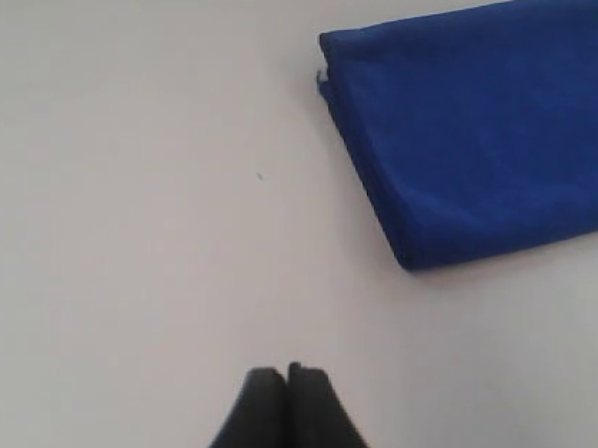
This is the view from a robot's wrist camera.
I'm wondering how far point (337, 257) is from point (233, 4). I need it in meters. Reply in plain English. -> The estimated distance from point (337, 257) to point (233, 4) is 0.209 m.
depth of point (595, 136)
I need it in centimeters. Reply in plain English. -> The camera is separated from point (595, 136) by 43.3 cm.
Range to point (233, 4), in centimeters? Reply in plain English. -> Relative to the camera, point (233, 4) sits at a depth of 49.3 cm.
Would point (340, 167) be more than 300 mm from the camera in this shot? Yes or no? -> yes
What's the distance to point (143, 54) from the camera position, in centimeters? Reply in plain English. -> The distance between the lens and point (143, 54) is 46.3 cm.
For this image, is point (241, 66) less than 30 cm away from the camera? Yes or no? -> no
